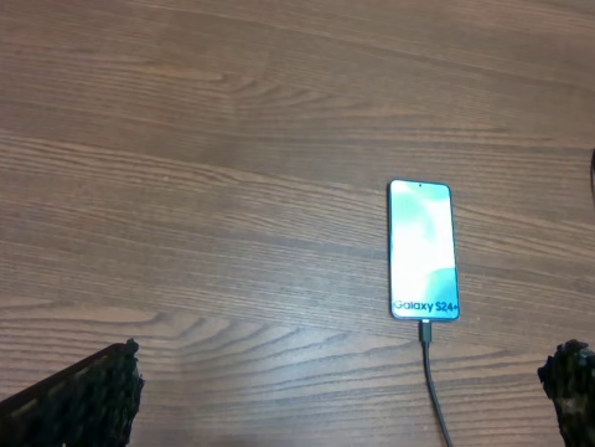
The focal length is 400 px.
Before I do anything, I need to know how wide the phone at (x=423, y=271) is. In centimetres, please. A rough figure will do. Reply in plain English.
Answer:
I'd put it at 8 centimetres.
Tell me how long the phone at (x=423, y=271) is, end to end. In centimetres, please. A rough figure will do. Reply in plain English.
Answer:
It measures roughly 16 centimetres.
